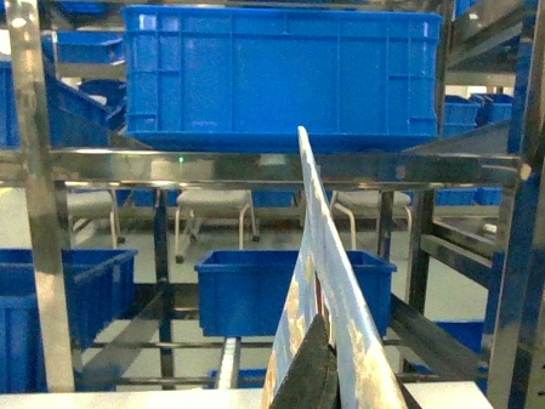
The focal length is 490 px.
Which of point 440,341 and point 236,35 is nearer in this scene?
point 236,35

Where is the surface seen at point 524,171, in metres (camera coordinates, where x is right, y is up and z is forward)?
(0.342, 0.044, 0.650)

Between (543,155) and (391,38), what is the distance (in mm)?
259

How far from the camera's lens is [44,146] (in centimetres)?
62.6

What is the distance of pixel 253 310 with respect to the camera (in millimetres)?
1132

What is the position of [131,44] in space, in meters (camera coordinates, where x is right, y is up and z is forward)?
(-0.179, 0.204, 0.633)

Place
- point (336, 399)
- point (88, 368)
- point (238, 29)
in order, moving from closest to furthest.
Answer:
point (336, 399)
point (238, 29)
point (88, 368)

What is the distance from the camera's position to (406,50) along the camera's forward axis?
637 millimetres

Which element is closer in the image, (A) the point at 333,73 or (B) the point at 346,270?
(B) the point at 346,270

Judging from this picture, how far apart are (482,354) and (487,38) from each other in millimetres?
746

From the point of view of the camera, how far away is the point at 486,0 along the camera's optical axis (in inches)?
42.00

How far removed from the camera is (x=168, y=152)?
621 millimetres

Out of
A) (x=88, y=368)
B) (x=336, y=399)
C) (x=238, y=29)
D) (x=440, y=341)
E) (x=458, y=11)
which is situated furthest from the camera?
(x=458, y=11)

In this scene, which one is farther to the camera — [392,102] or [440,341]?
[440,341]

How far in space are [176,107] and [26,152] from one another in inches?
7.79

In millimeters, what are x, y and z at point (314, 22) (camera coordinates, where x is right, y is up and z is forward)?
(55, 233, 629)

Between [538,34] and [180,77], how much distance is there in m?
0.457

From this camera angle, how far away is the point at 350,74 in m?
0.634

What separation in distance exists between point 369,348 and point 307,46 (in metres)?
0.598

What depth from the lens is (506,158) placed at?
25.49 inches

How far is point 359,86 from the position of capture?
25.02 inches

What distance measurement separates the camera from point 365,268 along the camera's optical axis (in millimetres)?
1124

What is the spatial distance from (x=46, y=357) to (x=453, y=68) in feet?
3.857
